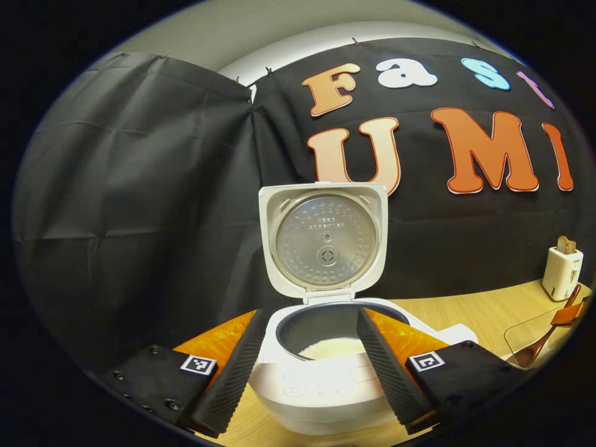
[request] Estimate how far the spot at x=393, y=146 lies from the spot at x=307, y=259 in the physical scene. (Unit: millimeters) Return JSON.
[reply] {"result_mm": 471}
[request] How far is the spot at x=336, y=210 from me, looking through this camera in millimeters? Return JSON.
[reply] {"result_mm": 358}
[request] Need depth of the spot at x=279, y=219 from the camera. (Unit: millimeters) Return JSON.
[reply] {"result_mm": 357}
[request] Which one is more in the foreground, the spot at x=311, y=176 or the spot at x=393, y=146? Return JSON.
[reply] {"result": "spot at x=393, y=146"}
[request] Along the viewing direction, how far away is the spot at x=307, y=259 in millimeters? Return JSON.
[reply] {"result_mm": 373}
